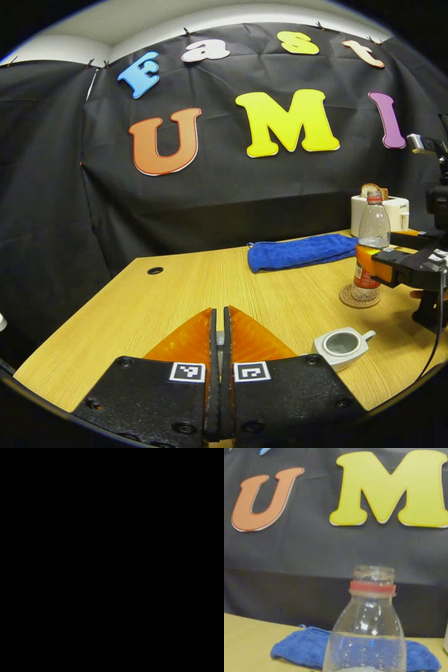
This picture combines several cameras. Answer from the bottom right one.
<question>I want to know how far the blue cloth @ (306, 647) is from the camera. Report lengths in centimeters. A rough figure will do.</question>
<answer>36 cm</answer>
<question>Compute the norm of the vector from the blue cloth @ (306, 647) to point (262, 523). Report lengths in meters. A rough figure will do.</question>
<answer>0.53 m</answer>
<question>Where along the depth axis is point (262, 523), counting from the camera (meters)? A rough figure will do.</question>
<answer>0.70 m</answer>
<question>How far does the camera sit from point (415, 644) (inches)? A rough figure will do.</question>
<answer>15 in</answer>
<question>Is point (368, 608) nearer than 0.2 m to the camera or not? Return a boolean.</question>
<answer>True</answer>
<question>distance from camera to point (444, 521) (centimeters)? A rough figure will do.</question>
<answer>46 cm</answer>
